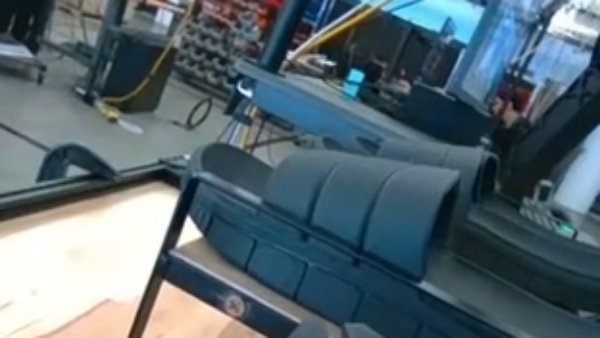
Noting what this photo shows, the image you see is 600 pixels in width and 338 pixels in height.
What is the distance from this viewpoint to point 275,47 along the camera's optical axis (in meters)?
1.183

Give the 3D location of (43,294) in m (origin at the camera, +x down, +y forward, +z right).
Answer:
(0.092, 0.443, -0.189)

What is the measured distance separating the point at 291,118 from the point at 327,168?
2.690 feet

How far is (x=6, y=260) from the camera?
46.8 centimetres

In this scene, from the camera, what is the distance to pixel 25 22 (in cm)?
384.6

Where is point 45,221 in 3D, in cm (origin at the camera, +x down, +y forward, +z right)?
(4.8, 56.0, -23.4)

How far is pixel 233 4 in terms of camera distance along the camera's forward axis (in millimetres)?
4065

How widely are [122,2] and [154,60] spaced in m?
0.387

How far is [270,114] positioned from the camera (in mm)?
1124

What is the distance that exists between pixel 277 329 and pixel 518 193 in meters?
0.546

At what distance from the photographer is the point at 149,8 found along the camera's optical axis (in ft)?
12.789

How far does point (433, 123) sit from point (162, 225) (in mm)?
575

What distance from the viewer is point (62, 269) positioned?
0.489 m

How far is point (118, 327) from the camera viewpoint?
440 mm

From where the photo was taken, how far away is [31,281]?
0.455 m

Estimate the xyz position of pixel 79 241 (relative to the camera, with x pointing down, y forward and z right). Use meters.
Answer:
(0.065, 0.550, -0.199)
